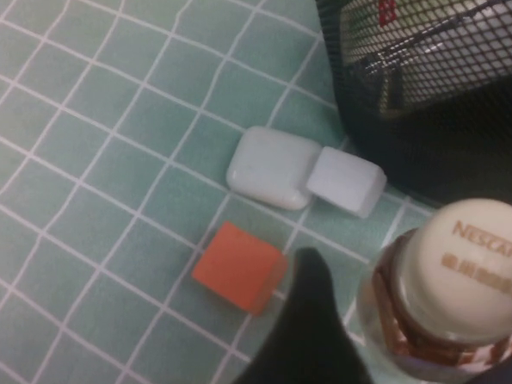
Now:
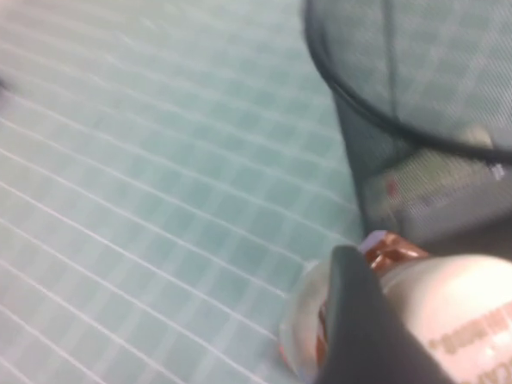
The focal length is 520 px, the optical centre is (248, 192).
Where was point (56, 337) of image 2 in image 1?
out of view
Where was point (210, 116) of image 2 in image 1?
out of view
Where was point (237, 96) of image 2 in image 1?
out of view
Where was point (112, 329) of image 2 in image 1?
out of view
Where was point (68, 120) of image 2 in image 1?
out of view
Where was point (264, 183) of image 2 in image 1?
out of view
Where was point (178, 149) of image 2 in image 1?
out of view
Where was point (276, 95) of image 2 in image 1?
out of view
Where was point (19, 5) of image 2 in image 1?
out of view
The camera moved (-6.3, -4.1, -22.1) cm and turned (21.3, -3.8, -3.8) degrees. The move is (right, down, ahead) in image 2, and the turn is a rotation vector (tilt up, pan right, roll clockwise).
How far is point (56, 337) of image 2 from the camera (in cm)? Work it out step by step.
Same point in image 1: out of view, so can't triangulate
Depth ≈ 55.0 cm
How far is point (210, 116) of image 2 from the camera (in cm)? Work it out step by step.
Same point in image 1: out of view, so can't triangulate
Depth ≈ 63.0 cm
